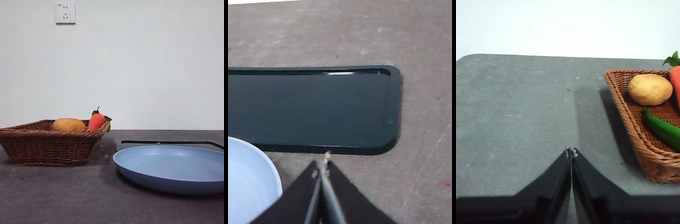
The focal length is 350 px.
Operator: How far is the point at (378, 120) from where the picture was taken? Report lengths in meters. Answer in a sentence.
Robot: The estimated depth of the point at (378, 120) from the camera is 0.358 m.
Operator: Estimate depth: the dark tray seen at (292, 106). Report lengths in meters. Answer in a sentence.
Robot: The photo places the dark tray seen at (292, 106) at a depth of 0.395 m.
Operator: What is the distance between the camera and the point at (280, 200)? Report lengths in meters. Answer in a sentence.
Robot: The point at (280, 200) sits 0.097 m from the camera.
Operator: depth check: the point at (319, 195) beyond the point at (349, 72)? Return a boolean.
Robot: False
Operator: Camera-to-point at (311, 120) range? Report lengths in meters. Answer in a sentence.
Robot: The point at (311, 120) appears at a camera distance of 0.369 m.
Operator: Can you measure the point at (349, 72) to the point at (247, 19)? Report lengths in meters. Answer in a sentence.
Robot: A string stretched from the point at (349, 72) to the point at (247, 19) would measure 0.327 m.
